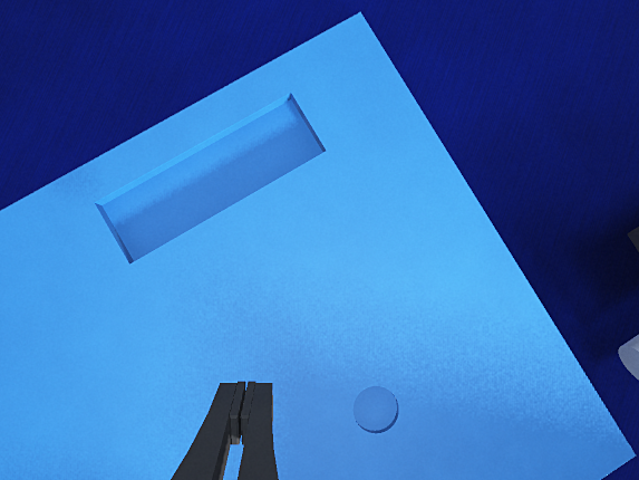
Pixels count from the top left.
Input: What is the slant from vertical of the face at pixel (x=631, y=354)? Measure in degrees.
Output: 1
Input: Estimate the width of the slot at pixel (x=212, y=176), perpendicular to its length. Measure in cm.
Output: 2.7
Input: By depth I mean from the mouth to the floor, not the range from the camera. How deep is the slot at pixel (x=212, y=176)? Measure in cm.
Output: 0.7
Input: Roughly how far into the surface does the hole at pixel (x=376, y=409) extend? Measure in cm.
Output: 0.3
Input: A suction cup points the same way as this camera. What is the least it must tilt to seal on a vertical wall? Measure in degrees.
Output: 84
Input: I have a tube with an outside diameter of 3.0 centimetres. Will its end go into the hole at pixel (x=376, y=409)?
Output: Nope
